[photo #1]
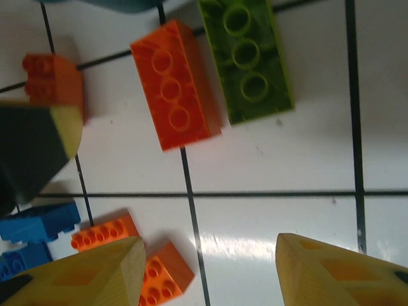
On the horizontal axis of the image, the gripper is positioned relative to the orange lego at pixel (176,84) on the right.
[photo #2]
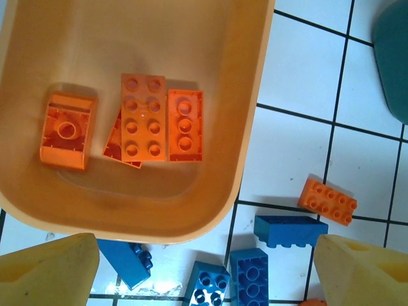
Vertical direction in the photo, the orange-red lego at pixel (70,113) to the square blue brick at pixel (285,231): down.
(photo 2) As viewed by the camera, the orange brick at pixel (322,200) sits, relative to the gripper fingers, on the right.
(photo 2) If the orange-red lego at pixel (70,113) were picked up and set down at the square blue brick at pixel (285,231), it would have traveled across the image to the right.
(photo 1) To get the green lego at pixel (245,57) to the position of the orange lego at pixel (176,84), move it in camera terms 3.6 cm left, 1.0 cm down and 1.3 cm forward.
